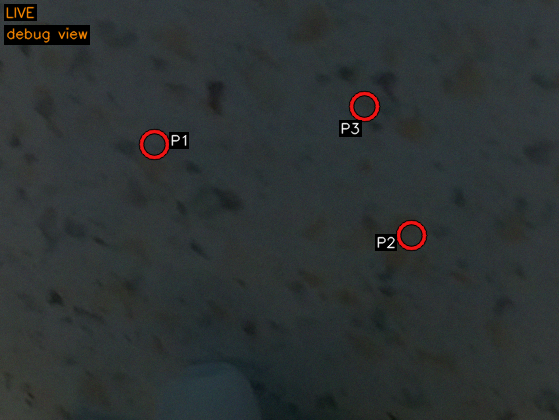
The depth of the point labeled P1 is nine centimetres.
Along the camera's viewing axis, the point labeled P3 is eight centimetres out.
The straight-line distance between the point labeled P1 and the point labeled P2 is three centimetres.
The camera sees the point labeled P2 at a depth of nine centimetres.
